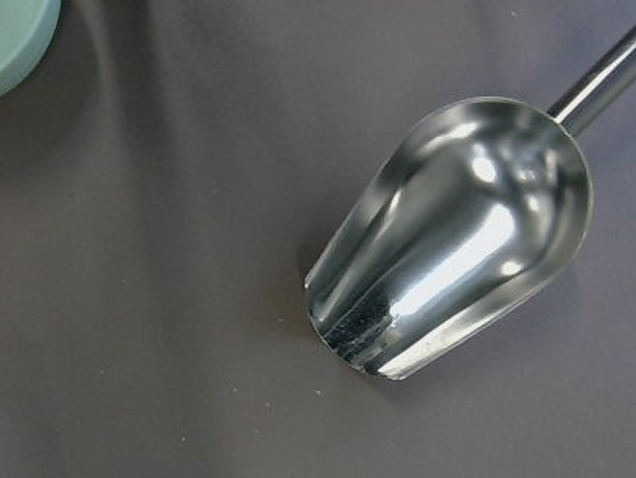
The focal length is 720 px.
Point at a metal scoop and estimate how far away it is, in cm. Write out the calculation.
Pixel: (456, 249)
Opposite edges: (450, 104), (590, 215)
Span in the image = √((590 - 450)² + (215 - 104)²) = 179 px
Actual span ≈ 8.3 cm
Depth = focal length × actual span / span in the image = 720 × 8.3 / 179 = 33.4 cm
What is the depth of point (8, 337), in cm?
38.9
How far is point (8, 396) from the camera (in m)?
0.387
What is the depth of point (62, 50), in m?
0.396
